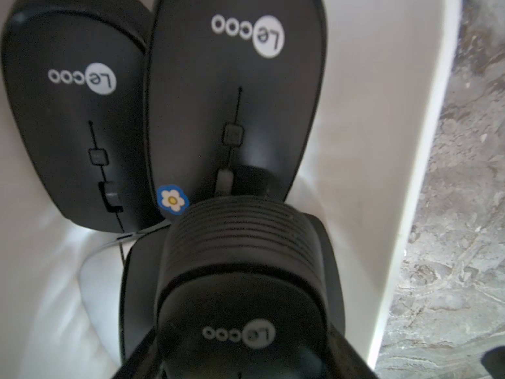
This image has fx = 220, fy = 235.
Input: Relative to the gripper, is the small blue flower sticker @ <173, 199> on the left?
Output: yes
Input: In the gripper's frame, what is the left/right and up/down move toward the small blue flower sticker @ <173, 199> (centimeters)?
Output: 2.5 centimeters left, then 5.2 centimeters up
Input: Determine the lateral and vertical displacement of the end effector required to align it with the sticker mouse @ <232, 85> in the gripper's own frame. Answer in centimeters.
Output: 0.3 centimeters left, then 8.7 centimeters up
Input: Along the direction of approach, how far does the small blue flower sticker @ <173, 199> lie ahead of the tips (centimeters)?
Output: approx. 1.0 centimeters
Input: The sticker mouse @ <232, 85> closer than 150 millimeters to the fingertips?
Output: yes
